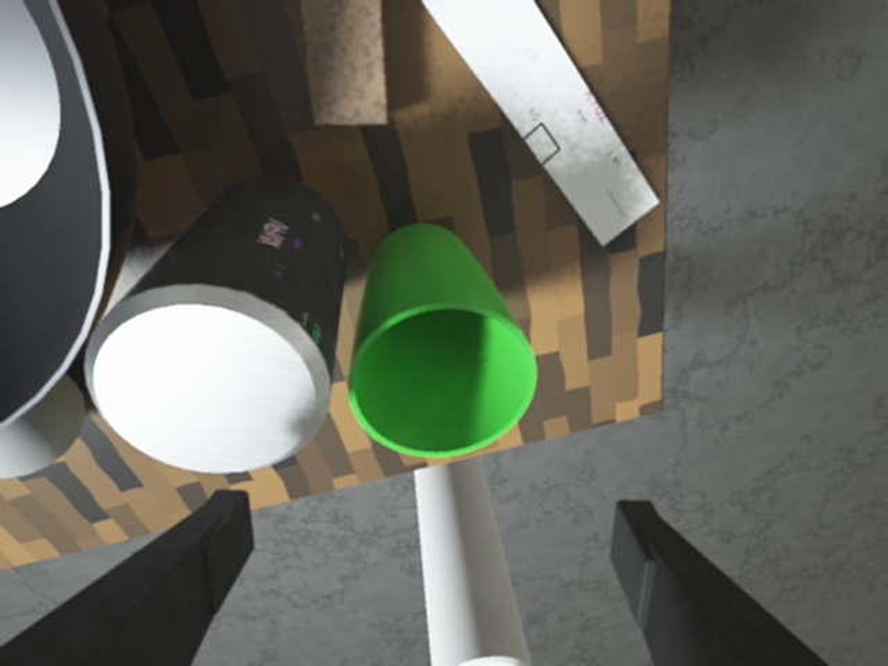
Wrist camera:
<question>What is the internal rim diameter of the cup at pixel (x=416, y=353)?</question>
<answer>About 6.2 cm</answer>
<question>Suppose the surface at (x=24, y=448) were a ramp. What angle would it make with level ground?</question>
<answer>About 37°</answer>
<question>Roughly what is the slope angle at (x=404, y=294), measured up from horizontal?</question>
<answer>About 88°</answer>
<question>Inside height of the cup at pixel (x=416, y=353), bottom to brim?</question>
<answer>About 9.7 cm</answer>
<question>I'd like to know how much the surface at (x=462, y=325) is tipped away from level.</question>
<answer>About 84°</answer>
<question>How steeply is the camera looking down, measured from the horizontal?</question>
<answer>About 59°</answer>
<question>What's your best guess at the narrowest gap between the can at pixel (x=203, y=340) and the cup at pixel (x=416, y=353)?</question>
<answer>About 0.5 cm</answer>
